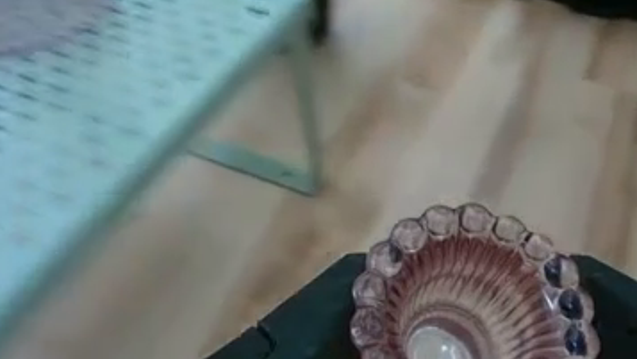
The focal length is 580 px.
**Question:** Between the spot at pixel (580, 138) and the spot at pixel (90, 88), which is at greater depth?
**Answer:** spot at pixel (580, 138)

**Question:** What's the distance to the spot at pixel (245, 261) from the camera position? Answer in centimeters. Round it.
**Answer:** 35

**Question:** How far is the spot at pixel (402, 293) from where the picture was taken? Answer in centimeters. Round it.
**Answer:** 10

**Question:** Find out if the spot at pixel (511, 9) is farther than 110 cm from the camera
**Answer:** nope

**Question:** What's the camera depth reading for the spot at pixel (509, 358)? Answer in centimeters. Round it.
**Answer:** 9

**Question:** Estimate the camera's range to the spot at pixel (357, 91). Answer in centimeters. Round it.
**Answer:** 44

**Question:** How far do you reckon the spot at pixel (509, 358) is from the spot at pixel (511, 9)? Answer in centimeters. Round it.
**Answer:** 45

